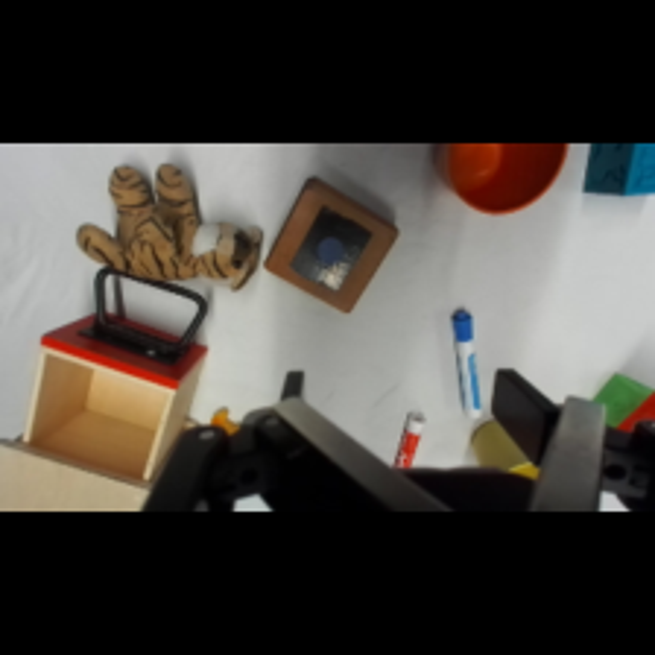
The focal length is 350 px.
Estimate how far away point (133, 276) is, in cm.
32.4
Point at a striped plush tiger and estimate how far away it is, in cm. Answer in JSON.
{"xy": [159, 241], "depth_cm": 28.3}
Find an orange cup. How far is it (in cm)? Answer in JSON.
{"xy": [492, 179], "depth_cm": 30.4}
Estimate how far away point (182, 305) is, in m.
0.370
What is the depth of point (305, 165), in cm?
31.7
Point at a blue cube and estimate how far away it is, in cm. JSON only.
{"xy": [618, 168], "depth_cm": 27.6}
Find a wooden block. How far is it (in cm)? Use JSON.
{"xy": [323, 203], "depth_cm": 29.2}
